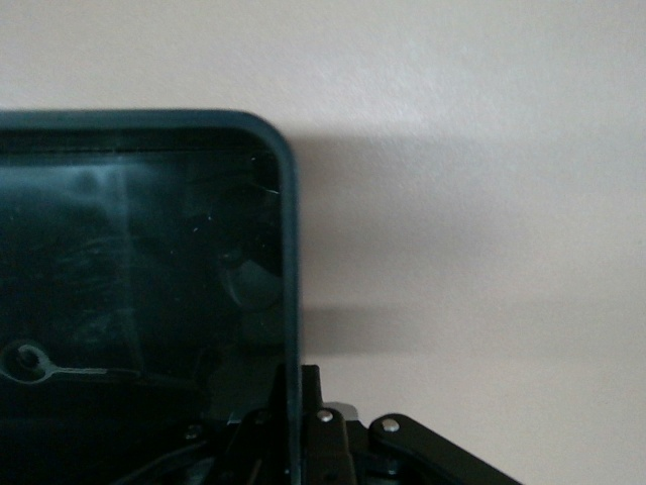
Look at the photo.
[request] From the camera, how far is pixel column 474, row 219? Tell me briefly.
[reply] Maybe 206 mm.
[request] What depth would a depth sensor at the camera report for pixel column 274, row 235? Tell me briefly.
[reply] Close to 208 mm.
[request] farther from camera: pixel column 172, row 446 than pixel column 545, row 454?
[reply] no
